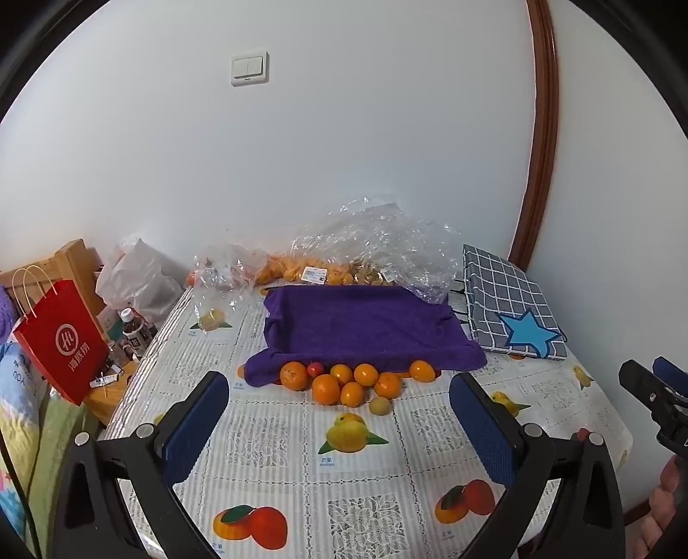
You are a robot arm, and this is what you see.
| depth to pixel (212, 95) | 43.9 centimeters |
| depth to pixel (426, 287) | 55.2 centimeters |
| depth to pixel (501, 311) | 51.8 centimeters |
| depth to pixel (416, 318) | 51.7 centimeters |
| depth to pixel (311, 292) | 54.5 centimeters |
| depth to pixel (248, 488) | 23.0 centimeters |
